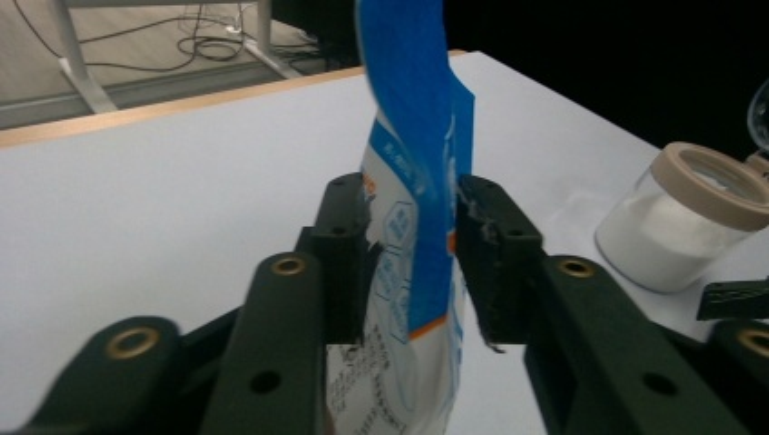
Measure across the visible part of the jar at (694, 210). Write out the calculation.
Real size: about 11.6 cm
Endpoints: (635, 282), (736, 161)
Size in pixels = sqrt((736 - 635)^2 + (282 - 161)^2) = 158 px
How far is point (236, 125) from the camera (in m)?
0.344
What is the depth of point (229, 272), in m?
0.235
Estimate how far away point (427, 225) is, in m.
0.091
